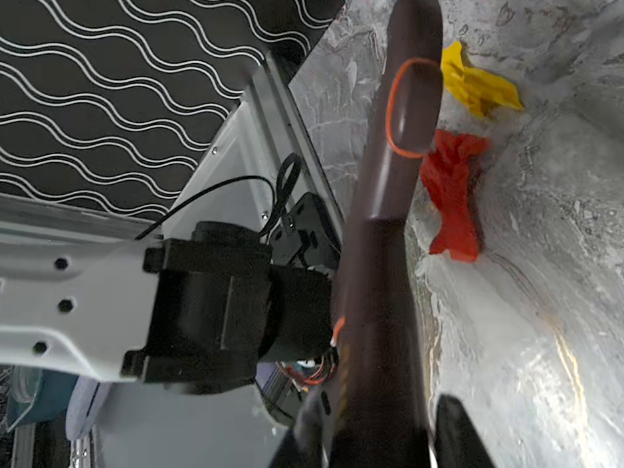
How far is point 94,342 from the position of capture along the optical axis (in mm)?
237

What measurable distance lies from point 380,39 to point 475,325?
24.1 cm

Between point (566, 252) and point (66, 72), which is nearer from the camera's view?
point (566, 252)

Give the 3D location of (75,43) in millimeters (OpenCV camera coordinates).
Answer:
(-226, -177, 457)

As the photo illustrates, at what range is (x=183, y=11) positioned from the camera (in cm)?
45.9

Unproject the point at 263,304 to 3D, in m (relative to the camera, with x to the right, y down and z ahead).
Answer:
(-0.025, 0.036, 0.273)

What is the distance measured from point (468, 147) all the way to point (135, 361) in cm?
22.2

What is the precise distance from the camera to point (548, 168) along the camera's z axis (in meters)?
0.244

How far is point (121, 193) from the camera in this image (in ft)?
2.005

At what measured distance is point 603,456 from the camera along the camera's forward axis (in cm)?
20.9

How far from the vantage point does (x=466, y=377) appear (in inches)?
10.66

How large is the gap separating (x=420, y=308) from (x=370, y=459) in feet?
0.773

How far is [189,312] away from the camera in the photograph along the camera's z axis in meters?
0.254

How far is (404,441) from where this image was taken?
8.2cm

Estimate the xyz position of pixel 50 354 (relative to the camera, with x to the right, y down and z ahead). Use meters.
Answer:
(-0.115, 0.049, 0.234)

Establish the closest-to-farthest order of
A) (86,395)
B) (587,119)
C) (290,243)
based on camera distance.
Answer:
(587,119), (290,243), (86,395)

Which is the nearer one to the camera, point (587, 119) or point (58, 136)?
point (587, 119)

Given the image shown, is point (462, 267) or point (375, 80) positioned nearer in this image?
point (462, 267)

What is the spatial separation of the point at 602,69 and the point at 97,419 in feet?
2.351

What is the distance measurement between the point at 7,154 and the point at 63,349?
38.0cm

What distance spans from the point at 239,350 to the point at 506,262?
160 millimetres

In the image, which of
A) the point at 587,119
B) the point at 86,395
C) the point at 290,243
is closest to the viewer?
the point at 587,119

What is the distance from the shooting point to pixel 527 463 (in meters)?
0.237
